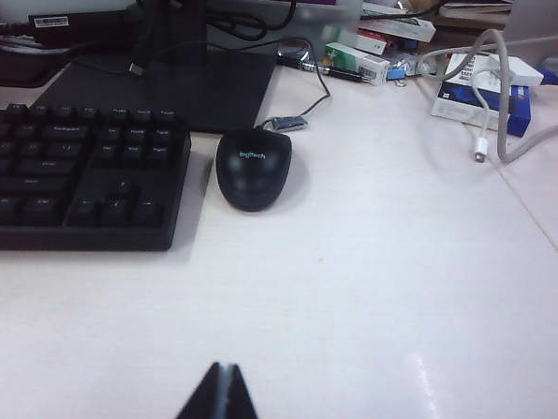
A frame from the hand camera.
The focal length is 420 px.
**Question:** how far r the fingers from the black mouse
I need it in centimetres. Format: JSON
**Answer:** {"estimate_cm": 23.9}

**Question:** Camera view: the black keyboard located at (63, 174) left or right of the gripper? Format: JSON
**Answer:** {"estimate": "left"}

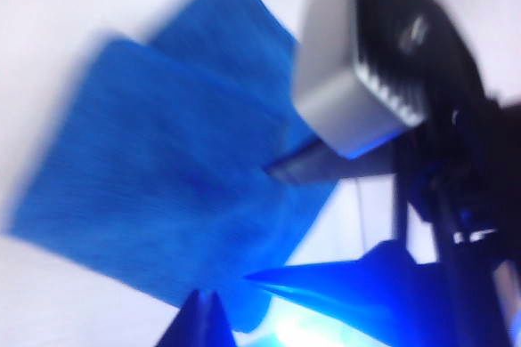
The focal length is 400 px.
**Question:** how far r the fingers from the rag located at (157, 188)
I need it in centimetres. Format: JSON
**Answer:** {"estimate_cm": 13.0}

